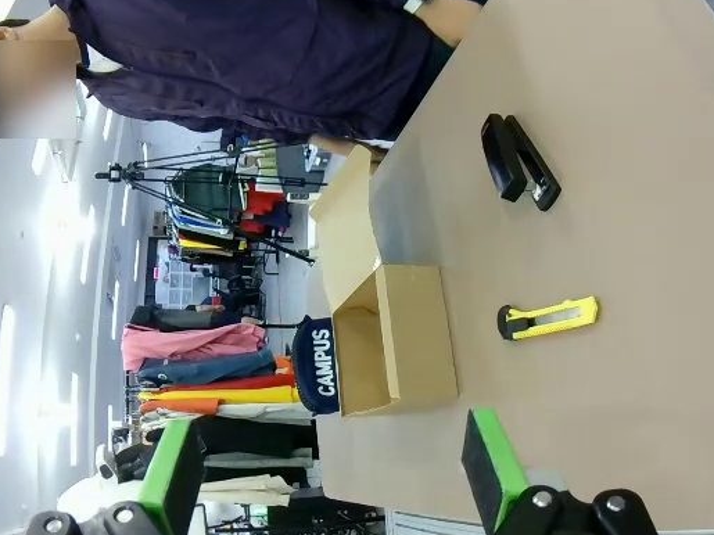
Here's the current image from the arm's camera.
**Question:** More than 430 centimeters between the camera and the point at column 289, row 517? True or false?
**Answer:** False.

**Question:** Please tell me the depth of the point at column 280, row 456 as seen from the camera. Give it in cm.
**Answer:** Close to 215.5 centimeters.

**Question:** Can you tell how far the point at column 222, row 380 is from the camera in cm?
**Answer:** About 215.7 centimeters.

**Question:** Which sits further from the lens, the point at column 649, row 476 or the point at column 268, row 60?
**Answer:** I think the point at column 268, row 60.

